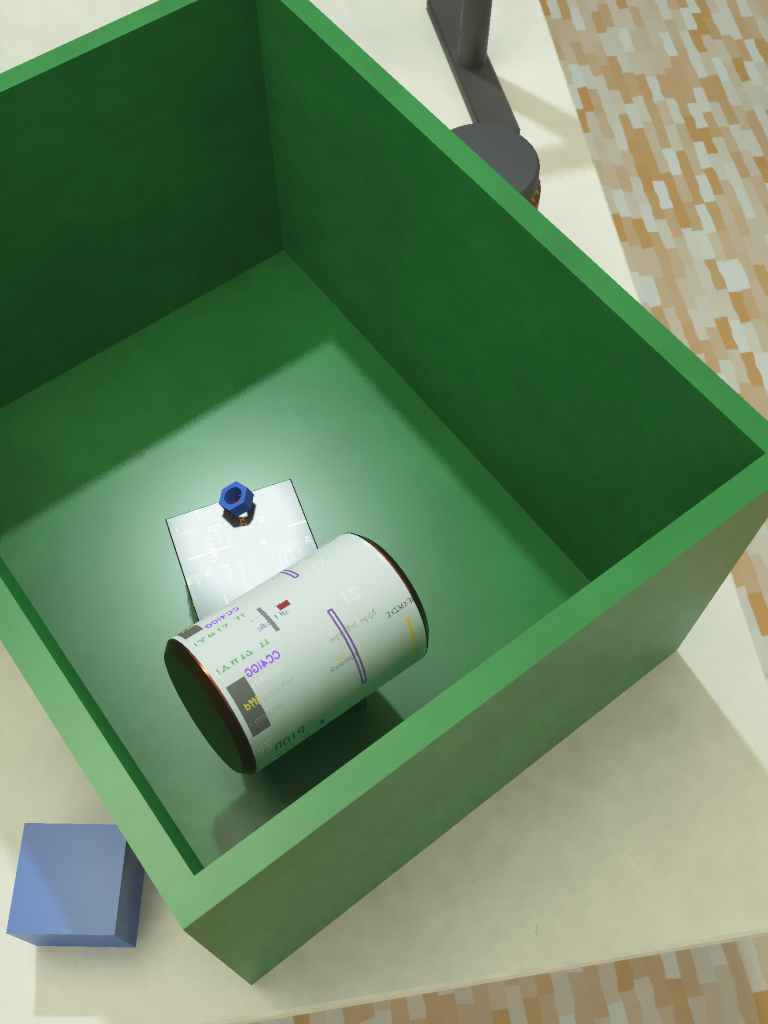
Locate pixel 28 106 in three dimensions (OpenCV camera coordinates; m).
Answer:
(-0.182, -0.208, 0.555)

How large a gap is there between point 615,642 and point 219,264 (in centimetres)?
40.9

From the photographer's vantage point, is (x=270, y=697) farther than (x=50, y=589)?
No

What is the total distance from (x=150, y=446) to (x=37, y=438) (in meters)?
0.074

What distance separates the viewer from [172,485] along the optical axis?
2.240 feet

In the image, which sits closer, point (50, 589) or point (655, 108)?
point (50, 589)

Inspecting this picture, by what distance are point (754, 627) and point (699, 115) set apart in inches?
38.01

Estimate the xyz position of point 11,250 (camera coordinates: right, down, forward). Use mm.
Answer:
(-213, -149, 617)

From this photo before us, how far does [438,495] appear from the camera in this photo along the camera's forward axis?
2.232 ft

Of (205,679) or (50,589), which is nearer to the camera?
(205,679)

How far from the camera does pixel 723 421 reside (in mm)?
454

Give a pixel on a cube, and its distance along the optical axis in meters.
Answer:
[76,887], 0.522 meters

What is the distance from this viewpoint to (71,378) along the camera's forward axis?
0.721m

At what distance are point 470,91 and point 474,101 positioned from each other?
1.1 centimetres

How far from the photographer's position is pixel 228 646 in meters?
0.482

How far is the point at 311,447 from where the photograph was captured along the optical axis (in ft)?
2.285

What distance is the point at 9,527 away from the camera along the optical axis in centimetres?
66.8

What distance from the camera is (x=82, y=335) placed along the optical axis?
2.320 ft
